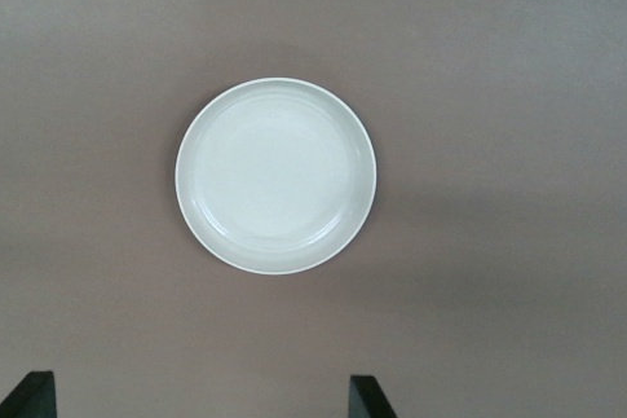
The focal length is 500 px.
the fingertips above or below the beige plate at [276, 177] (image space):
below
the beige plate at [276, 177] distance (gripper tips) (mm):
365
